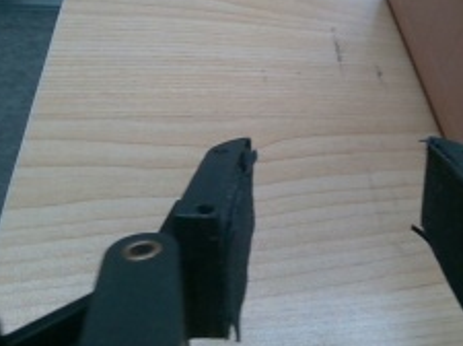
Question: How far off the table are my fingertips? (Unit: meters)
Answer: Approximately 0.071 meters

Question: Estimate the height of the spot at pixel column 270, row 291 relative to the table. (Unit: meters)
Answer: Approximately 0.000 meters

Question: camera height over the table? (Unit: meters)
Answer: Approximately 0.158 meters

